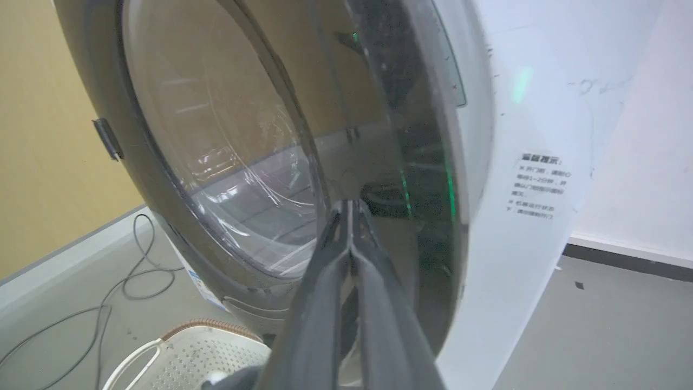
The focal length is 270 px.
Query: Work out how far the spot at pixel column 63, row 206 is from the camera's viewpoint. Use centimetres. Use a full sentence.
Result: In this image, the depth of the spot at pixel column 63, row 206 is roughly 78.8 cm.
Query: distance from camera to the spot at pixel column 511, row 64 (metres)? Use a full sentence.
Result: The distance between the lens and the spot at pixel column 511, row 64 is 0.150 m.
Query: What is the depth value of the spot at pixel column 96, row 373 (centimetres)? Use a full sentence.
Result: The distance between the lens and the spot at pixel column 96, row 373 is 54.6 cm.
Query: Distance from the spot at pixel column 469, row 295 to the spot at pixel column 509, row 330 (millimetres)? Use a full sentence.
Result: Going straight from the spot at pixel column 509, row 330 to the spot at pixel column 469, row 295 covers 57 mm.
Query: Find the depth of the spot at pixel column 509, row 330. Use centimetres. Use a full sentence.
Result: The spot at pixel column 509, row 330 is at a depth of 25.7 cm.
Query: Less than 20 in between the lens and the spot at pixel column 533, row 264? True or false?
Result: true
